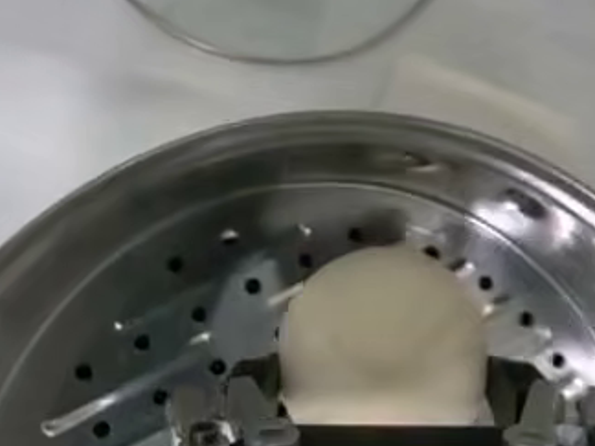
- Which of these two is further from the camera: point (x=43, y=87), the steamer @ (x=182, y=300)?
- It would be point (x=43, y=87).
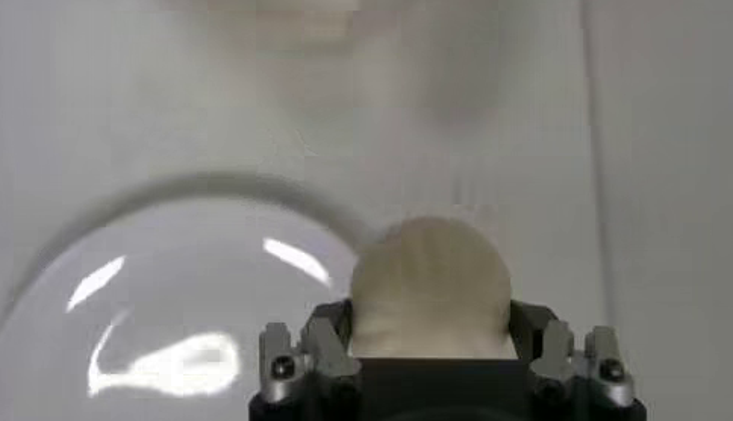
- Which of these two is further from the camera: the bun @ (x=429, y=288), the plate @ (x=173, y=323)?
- It would be the plate.
